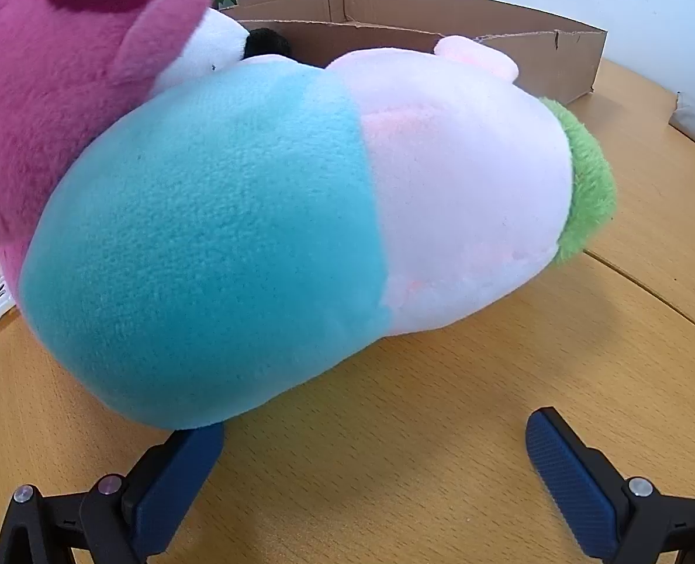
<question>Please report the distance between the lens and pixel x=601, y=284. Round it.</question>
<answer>14 centimetres</answer>
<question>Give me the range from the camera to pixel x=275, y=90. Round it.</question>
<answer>6 centimetres</answer>
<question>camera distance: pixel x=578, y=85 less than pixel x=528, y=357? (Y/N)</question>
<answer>N</answer>
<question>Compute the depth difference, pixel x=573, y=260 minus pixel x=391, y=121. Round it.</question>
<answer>9 centimetres</answer>
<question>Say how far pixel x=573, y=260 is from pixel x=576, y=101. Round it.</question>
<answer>28 centimetres</answer>
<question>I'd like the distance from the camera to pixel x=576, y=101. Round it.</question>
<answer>30 centimetres</answer>
